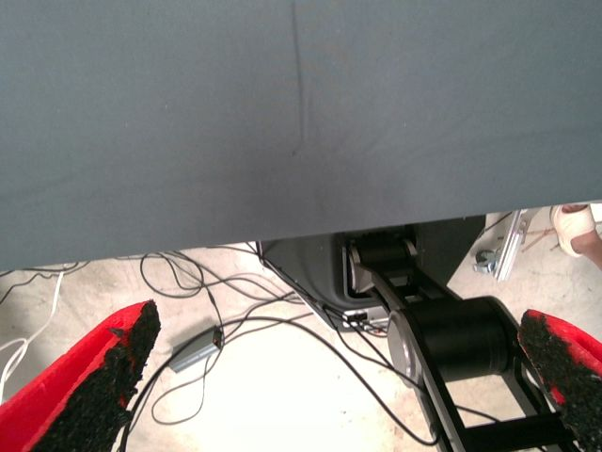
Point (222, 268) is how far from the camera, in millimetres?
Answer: 1222
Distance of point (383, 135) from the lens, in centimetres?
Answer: 26
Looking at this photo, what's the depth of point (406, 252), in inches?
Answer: 34
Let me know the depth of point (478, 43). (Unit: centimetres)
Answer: 24
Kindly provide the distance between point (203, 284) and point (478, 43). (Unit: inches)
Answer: 45
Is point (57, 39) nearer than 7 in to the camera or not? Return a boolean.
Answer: false
